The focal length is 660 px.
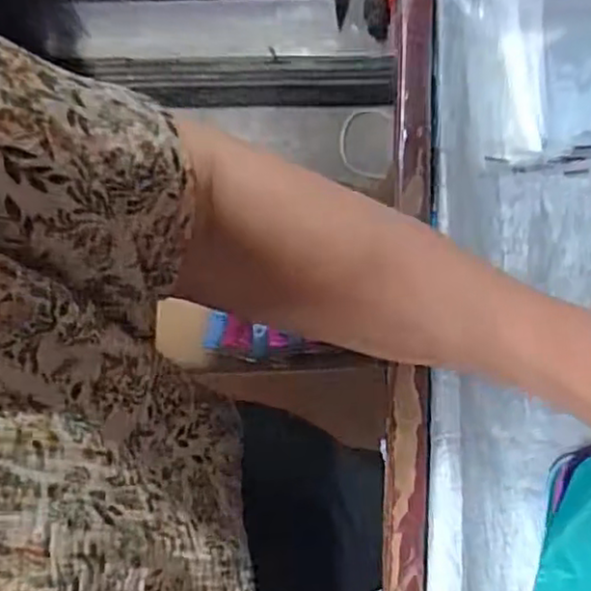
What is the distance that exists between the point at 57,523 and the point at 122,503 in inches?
1.44

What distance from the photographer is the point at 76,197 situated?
0.854 feet

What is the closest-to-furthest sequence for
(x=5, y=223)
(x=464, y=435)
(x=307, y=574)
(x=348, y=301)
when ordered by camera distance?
1. (x=5, y=223)
2. (x=348, y=301)
3. (x=464, y=435)
4. (x=307, y=574)

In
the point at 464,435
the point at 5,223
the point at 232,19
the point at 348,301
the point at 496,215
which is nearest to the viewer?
the point at 5,223

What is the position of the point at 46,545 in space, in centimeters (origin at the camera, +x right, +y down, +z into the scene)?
(-8.4, 8.5, 22.8)

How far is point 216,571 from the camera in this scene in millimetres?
324

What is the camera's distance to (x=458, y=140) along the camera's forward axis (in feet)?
1.359

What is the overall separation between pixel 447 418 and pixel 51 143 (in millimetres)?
221

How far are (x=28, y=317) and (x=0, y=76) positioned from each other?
0.080 m

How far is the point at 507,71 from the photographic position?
1.388ft

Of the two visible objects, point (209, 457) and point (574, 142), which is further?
point (574, 142)

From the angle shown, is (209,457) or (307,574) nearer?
(209,457)

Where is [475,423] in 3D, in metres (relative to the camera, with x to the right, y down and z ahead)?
(0.097, 0.069, 0.343)

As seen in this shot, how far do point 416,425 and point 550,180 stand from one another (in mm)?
177

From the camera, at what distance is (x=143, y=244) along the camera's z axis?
29.6 centimetres

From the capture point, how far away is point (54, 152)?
253 millimetres

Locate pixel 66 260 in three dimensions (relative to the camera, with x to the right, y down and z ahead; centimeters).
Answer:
(-8.7, -1.1, 27.3)

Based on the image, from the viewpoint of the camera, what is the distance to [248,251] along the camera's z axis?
12.19 inches

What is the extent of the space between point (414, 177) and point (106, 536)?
0.850 feet

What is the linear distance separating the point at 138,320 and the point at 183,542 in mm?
104

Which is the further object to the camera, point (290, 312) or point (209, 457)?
point (209, 457)

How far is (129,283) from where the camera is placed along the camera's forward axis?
297 millimetres

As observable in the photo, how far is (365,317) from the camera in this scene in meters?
0.308
